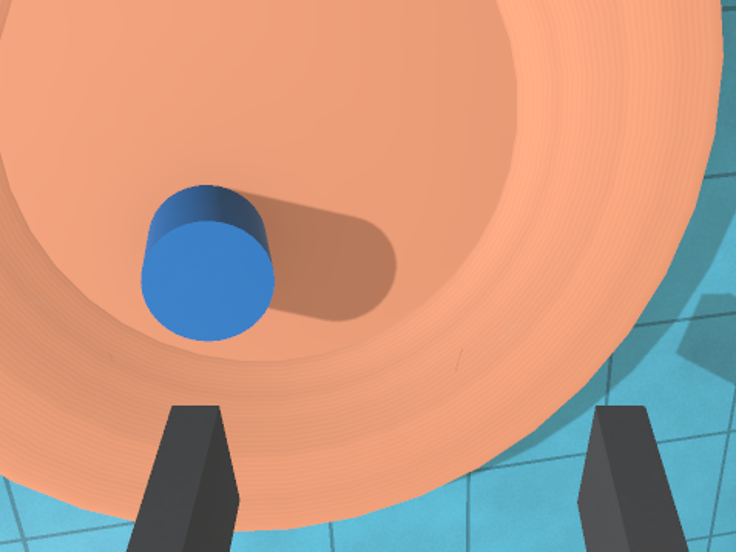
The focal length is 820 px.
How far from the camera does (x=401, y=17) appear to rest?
0.195m

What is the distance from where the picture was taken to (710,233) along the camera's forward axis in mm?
238

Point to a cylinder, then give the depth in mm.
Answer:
(207,264), 182 mm

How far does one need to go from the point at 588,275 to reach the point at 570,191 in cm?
2.3

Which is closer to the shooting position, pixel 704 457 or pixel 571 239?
pixel 571 239

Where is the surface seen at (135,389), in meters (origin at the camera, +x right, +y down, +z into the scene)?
(-0.061, 0.030, 0.215)

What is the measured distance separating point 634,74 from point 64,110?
0.135m

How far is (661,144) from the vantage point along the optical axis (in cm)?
20.6

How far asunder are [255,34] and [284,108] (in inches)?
0.71

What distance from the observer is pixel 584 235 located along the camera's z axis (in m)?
0.217

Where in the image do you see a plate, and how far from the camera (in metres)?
(374,158), 0.207 metres

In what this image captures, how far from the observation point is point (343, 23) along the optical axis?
0.632ft

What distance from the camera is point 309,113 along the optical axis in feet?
0.654

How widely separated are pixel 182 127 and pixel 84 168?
0.025 m

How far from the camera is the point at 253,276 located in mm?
185

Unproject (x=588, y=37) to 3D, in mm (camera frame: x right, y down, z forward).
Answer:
(53, -57, 198)

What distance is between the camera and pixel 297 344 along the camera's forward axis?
0.223 metres
